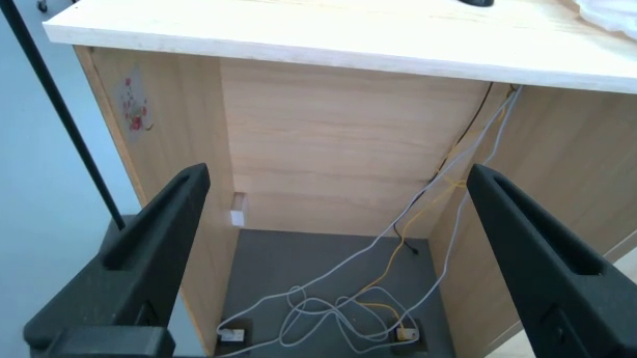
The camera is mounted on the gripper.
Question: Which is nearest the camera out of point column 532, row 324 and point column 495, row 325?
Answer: Point column 532, row 324.

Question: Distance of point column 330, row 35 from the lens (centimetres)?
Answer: 34.4 centimeters.

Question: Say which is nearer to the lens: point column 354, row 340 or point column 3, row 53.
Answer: Point column 354, row 340.

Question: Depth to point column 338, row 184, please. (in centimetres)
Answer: 112.9 centimeters.

